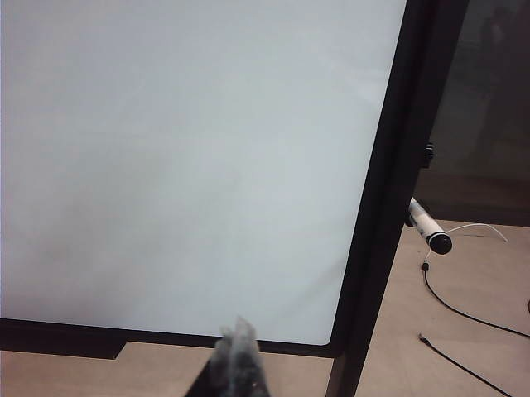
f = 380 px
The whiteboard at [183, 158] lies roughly 0.23 meters from the fingertips.
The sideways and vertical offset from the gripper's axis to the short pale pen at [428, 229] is 0.12 meters right and 0.08 meters down.
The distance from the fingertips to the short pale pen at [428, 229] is 0.22 meters.
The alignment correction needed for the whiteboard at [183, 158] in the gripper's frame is 0.07 meters left and 0.05 meters down.
